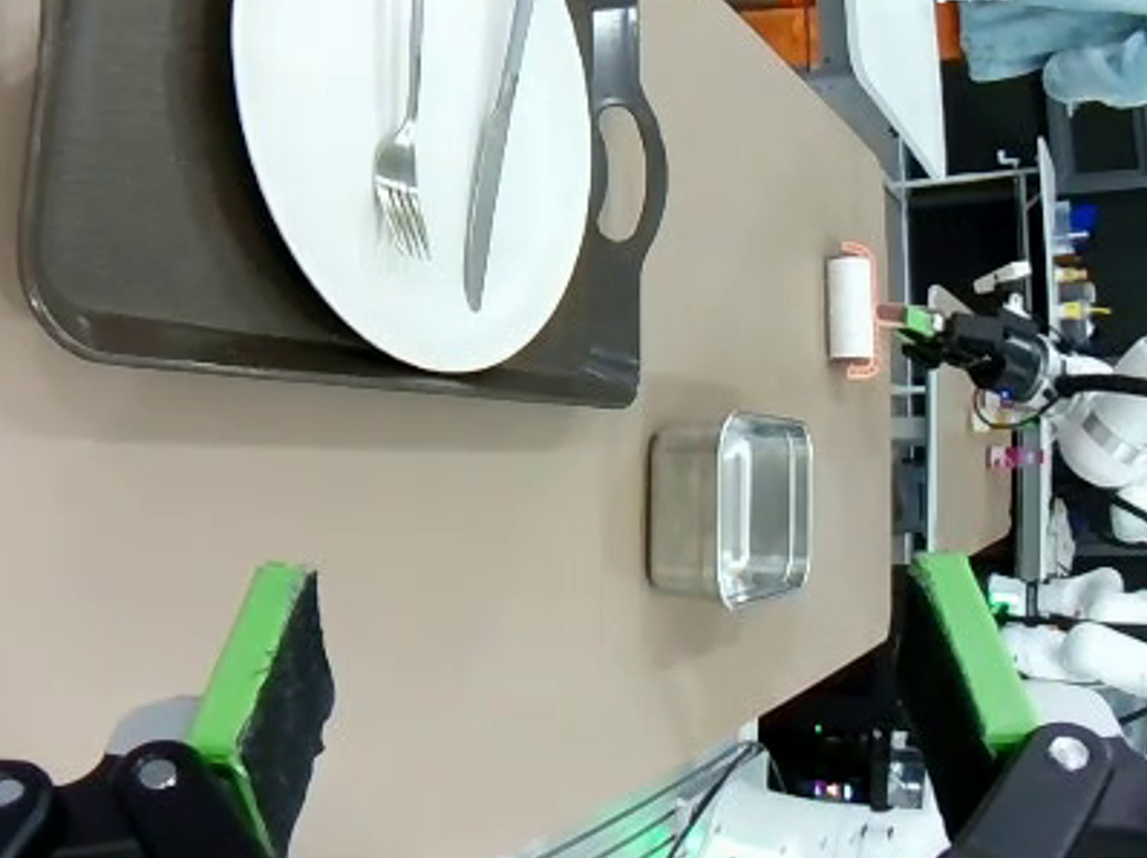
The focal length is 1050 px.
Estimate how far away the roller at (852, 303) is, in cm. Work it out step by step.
Actual size ≈ 14.4 cm
Opposite edges: (850, 243), (856, 378)
Size in pixels = sqrt((856 - 850)^2 + (378 - 243)^2) = 135 px
Depth = focal length * actual size / size in pixels = 1050 * 14.4 / 135 = 112.0 cm
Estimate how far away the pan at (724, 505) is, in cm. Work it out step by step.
Actual size ≈ 12.2 cm
Opposite edges: (729, 416), (729, 608)
Size in pixels = 608 - 416 = 192 px
Depth = focal length * actual size / size in pixels = 1050 * 12.2 / 192 = 66.7 cm
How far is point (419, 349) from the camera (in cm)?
44.0
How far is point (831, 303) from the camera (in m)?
1.042
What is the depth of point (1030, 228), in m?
4.630
